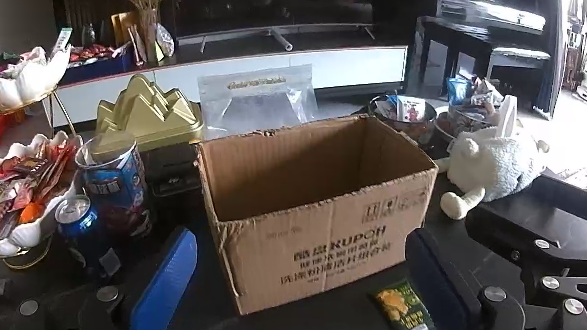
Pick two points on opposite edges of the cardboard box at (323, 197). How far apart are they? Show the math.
Physical size ≈ 20.2 cm
Opposite edges: (304, 125), (346, 282)
Size in the image = √((346 - 304)² + (282 - 125)²) = 163 px
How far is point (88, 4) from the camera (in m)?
1.275
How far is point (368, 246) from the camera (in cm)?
31.8
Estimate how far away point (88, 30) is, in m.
1.307
